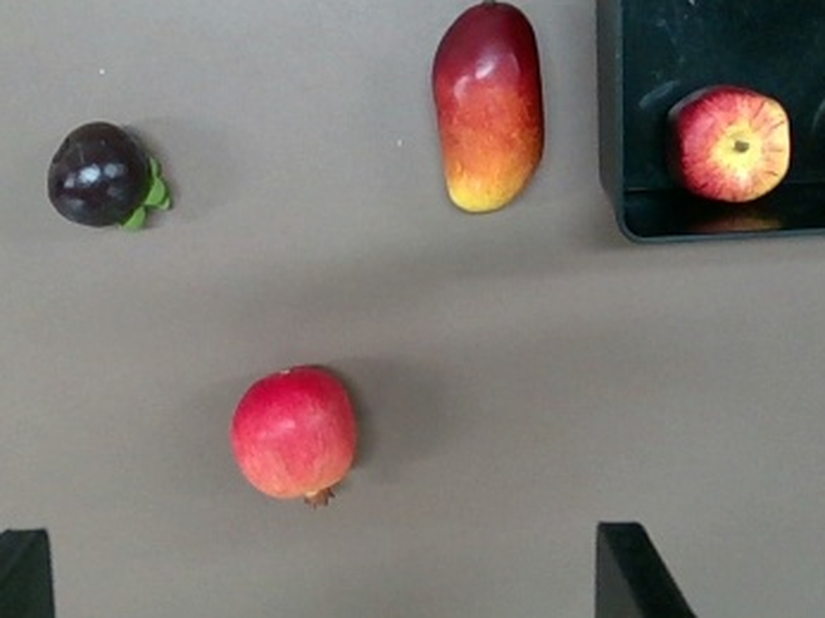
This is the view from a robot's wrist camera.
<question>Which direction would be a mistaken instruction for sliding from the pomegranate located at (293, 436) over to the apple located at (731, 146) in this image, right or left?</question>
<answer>left</answer>
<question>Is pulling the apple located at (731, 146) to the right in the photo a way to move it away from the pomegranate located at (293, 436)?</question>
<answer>yes</answer>
